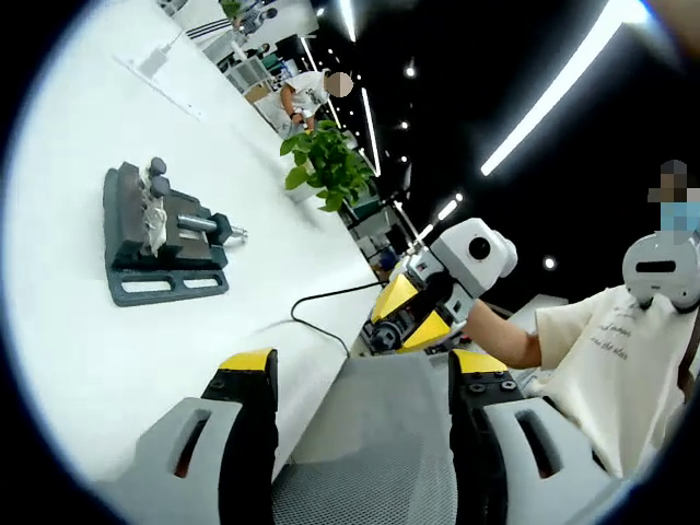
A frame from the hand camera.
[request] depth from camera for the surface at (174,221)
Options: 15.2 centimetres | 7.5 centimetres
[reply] 15.2 centimetres
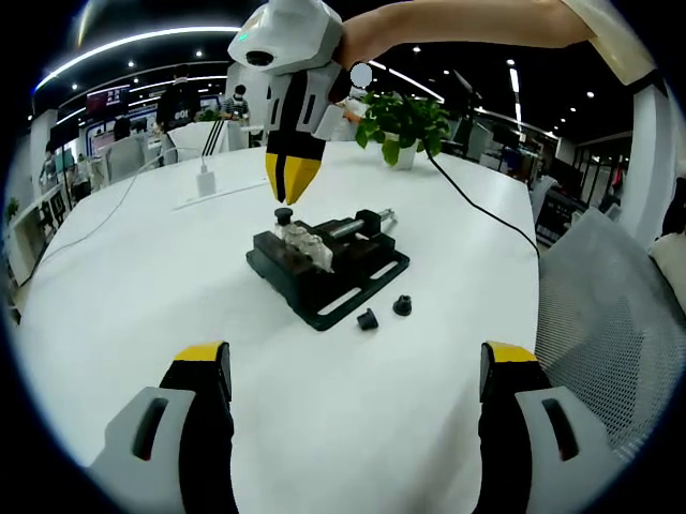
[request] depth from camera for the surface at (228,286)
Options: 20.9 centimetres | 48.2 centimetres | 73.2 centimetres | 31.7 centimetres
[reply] 20.9 centimetres
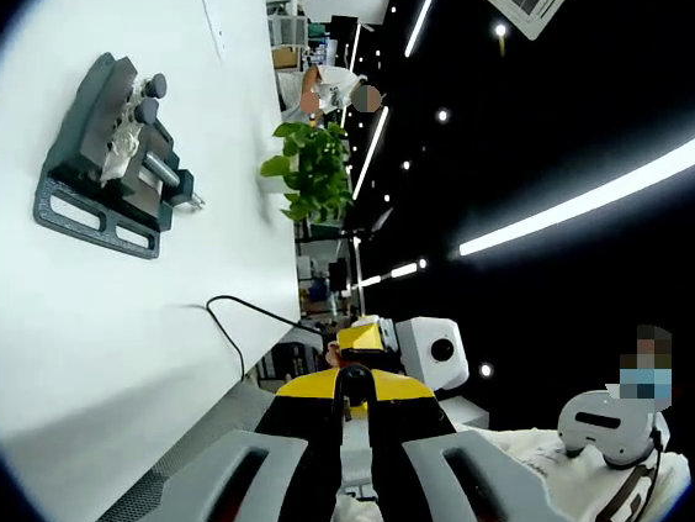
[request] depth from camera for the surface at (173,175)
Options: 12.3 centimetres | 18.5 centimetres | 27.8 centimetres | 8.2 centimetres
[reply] 18.5 centimetres
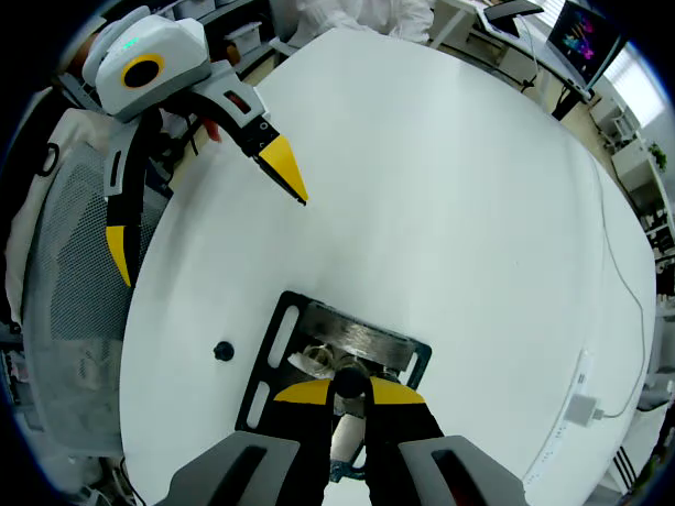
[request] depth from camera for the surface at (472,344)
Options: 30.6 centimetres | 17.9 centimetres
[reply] 17.9 centimetres
